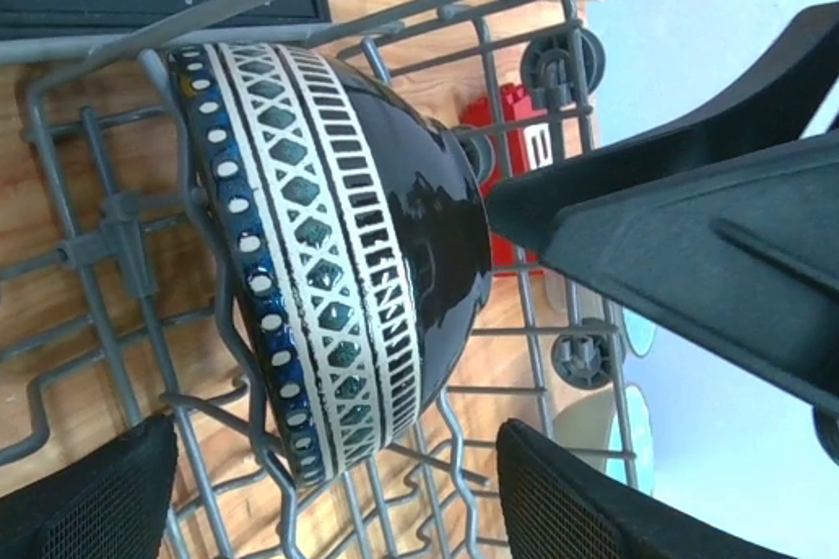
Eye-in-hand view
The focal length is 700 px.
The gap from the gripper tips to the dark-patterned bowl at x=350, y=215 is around 2 inches.
